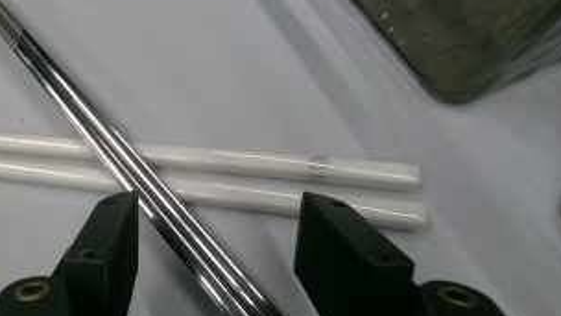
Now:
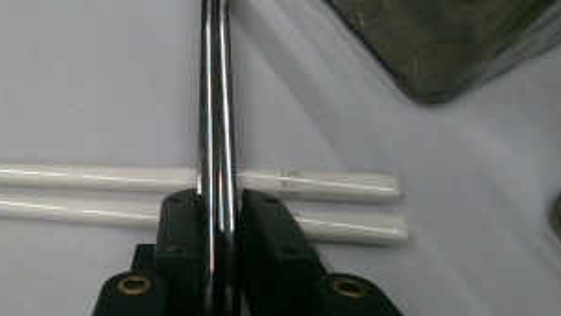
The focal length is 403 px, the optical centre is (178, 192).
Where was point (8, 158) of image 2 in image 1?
[57, 133]
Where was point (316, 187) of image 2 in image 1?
[341, 173]
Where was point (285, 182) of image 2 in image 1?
[313, 166]
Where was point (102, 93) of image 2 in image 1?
[145, 80]
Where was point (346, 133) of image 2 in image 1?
[370, 127]
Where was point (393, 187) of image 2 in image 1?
[414, 176]
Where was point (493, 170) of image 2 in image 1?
[509, 167]
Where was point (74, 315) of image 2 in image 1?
hidden
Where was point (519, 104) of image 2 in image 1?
[537, 107]
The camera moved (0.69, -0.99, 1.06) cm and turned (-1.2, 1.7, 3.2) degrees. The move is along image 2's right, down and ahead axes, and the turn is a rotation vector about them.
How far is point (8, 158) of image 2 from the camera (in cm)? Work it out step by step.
Same point in image 1: (57, 133)
Lens distortion: small
Corrected for the turn = (57, 133) rotated by (1.2, -1.7, -3.2) degrees = (40, 131)
Parallax in x = 40 - 8 = 32 px
Pixels from centre = 40 - 178 = -138 px
Depth = (focal length * move right - pixels from centre * move ahead) / parallax = (403 * 0.69 - (-138) * 1.06) / 32 = (278.07 - (-146.28)) / 32 = 424.35 / 32 = 13.3 cm
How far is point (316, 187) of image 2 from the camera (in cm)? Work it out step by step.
Same point in image 1: (341, 173)
Lens distortion: small
Corrected for the turn = (341, 173) rotated by (1.2, -1.7, -3.2) degrees = (326, 156)
Parallax in y = 156 - 187 = -31 px
Pixels from centre = 156 - 192 = -36 px
Depth = (focal length * move down - pixels from centre * move ahead) / parallax = (403 * (-0.99) - (-36) * 1.06) / (-31) = (-398.97 - (-38.16)) / (-31) = -360.81 / (-31) = 11.6 cm
